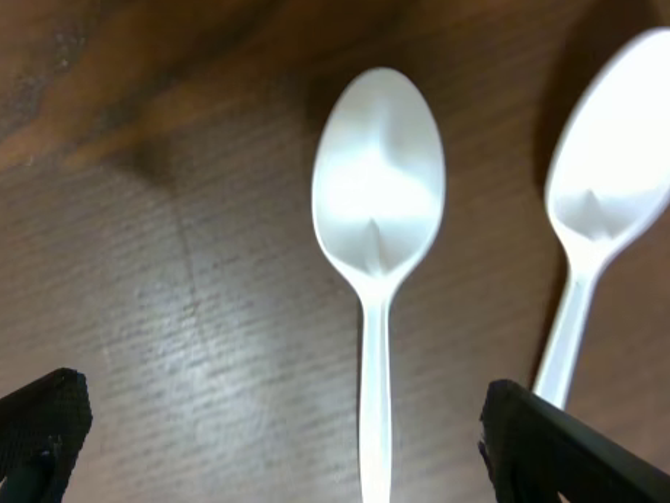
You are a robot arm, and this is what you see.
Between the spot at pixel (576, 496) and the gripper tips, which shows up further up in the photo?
the gripper tips
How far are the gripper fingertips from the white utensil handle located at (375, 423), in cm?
around 8.8 centimeters
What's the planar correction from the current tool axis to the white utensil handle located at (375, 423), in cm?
3.3 centimeters right, 6.0 centimeters down
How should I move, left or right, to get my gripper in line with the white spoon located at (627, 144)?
right
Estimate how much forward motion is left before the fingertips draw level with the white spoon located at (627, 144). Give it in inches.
around 2.3 inches
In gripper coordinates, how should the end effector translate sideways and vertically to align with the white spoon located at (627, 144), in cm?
9.7 centimeters right, 4.1 centimeters up
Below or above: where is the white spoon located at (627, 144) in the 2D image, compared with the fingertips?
above
